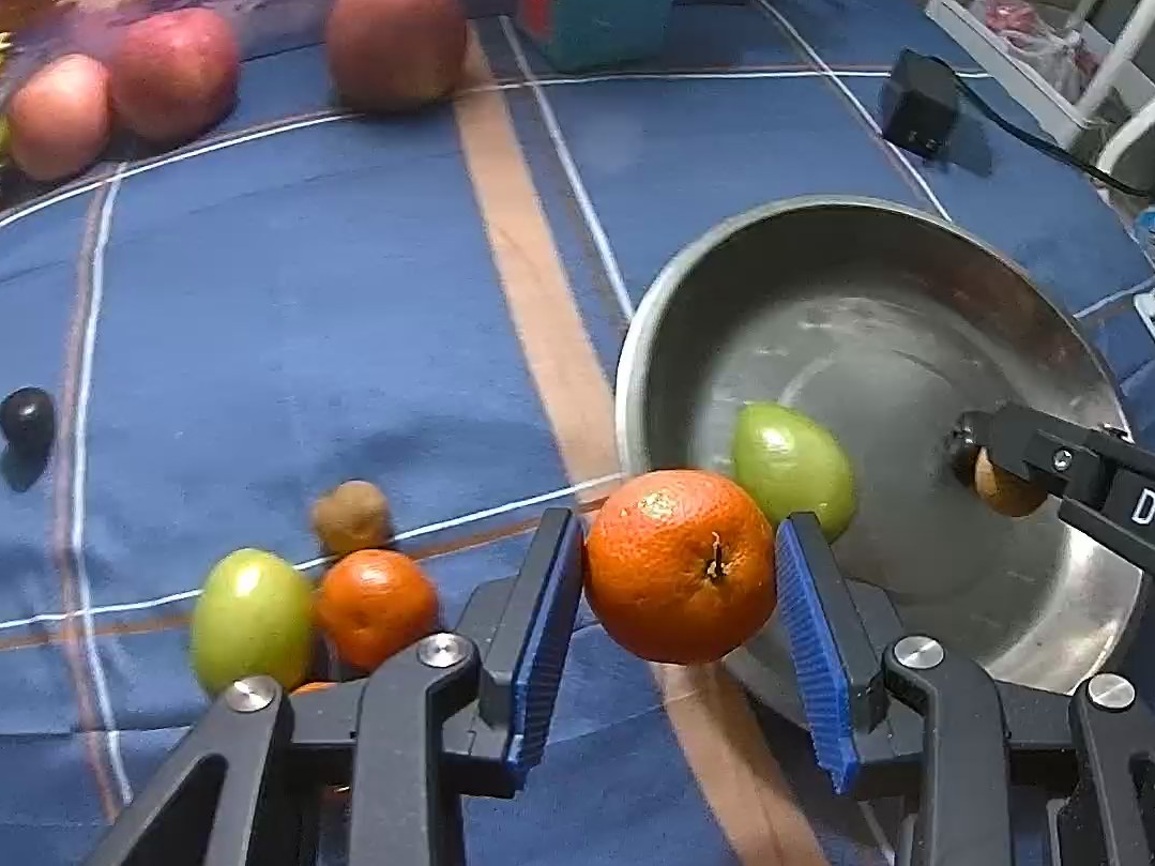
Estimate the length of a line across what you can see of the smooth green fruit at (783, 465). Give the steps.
Real span ≈ 4.2 cm
Edge pixels: (731, 451), (854, 486)
Apparent span = √((854 - 731)² + (486 - 451)²) = 128 px
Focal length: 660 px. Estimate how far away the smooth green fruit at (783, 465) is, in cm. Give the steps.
Depth = focal length × real span / apparent span = 660 × 4.2 / 128 = 21.7 cm
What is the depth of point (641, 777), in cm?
17.1
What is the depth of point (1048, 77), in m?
0.508
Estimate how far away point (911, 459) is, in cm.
25.5
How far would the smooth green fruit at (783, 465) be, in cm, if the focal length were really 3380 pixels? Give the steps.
Depth = focal length × real span / apparent span = 3380 × 4.2 / 128 = 110.9 cm
